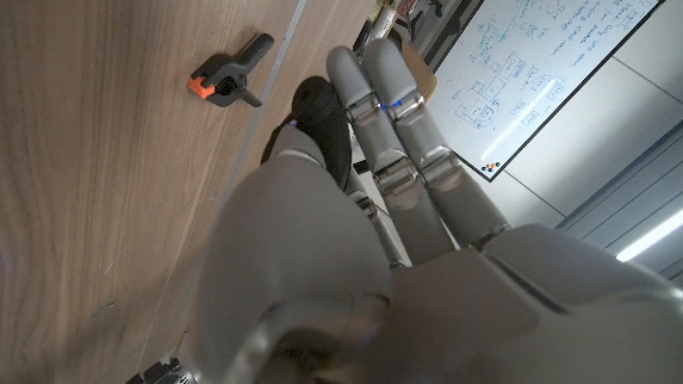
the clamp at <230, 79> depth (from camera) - 312 mm
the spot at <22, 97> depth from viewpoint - 171 mm
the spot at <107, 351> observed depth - 476 mm
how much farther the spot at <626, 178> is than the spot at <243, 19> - 1616 mm
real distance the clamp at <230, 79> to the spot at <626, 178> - 2637 mm
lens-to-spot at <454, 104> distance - 1973 mm
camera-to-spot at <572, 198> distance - 2124 mm
